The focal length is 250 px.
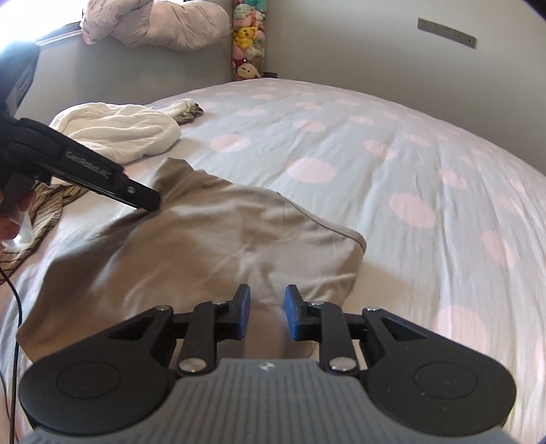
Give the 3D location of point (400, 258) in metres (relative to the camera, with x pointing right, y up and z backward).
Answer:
(0.129, -0.028, -0.228)

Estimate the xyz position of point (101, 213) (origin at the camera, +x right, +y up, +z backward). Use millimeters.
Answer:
(-203, 20, -262)

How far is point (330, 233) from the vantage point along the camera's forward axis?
0.210m

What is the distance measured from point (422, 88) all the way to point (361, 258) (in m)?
1.774

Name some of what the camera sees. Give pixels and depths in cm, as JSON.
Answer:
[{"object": "folded taupe garment", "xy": [212, 246], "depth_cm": 19.5}, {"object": "pillow", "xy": [153, 24], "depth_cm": 99.2}]

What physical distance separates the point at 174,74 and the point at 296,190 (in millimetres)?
1696

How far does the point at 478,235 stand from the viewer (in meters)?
0.260

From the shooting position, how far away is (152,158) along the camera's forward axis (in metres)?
0.368

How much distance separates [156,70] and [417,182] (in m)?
1.684

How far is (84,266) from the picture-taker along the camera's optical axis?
0.158 m

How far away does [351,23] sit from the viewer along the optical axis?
4.259 feet

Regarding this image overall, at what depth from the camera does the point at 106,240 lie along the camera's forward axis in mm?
180

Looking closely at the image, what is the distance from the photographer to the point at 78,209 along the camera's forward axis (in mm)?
267

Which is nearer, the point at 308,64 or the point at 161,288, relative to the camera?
the point at 161,288

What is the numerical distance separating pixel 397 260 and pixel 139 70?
1.714 metres

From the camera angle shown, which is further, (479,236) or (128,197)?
(479,236)

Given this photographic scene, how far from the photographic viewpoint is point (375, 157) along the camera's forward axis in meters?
0.400

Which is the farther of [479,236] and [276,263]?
[479,236]
